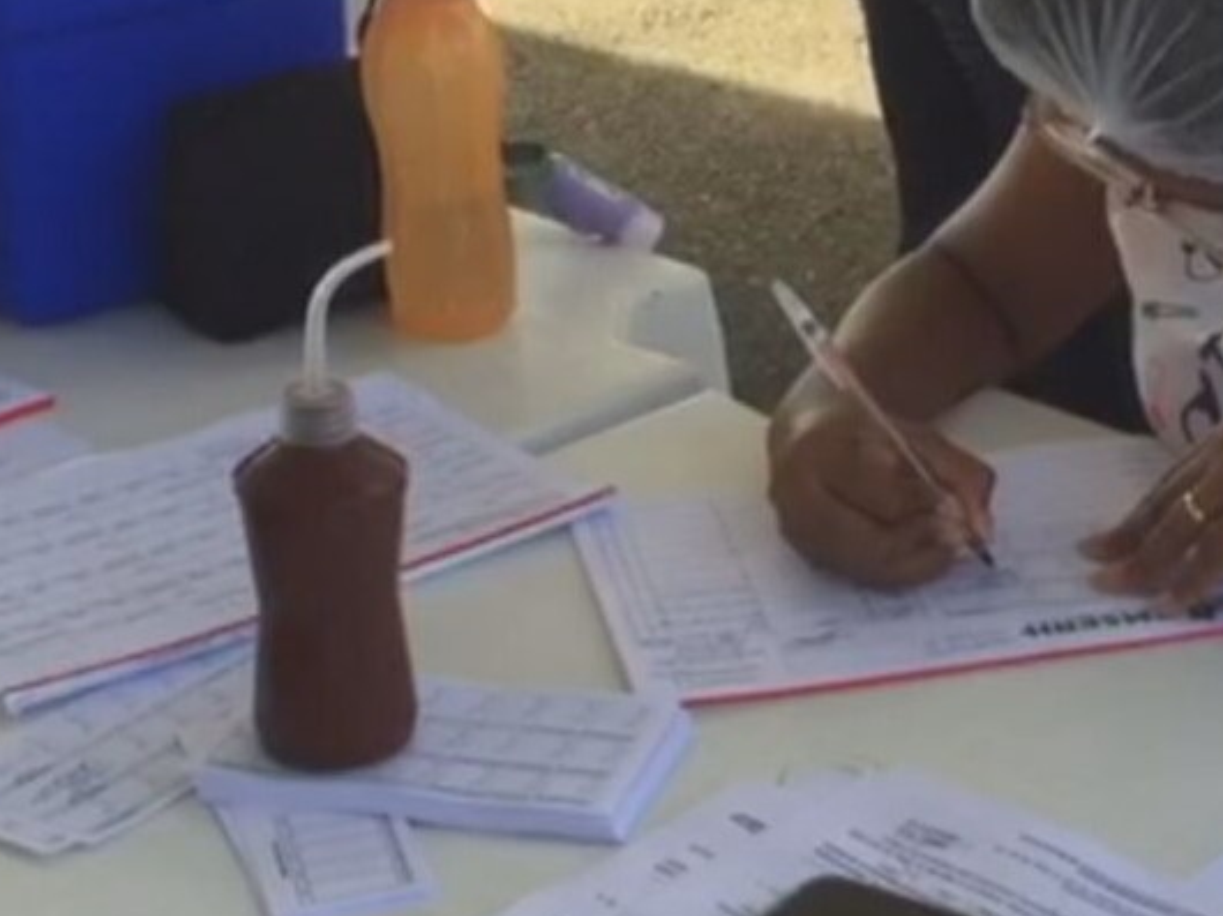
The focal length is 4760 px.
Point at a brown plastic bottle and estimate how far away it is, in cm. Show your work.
Position in the image: (328, 587)
Edges: (314, 381), (340, 769)
Size in pixels = √((340 - 314)² + (769 - 381)²) = 389 px
True size ≈ 15.3 cm
Distance = focal length × true size / size in pixels = 4760 × 15.3 / 389 = 187.2 cm
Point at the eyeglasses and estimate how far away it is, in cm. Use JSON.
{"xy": [1152, 190], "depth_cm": 211.0}
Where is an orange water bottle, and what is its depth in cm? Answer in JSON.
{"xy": [439, 139], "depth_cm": 232.7}
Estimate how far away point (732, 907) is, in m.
1.81
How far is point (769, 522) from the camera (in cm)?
214.9
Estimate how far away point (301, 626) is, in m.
1.88
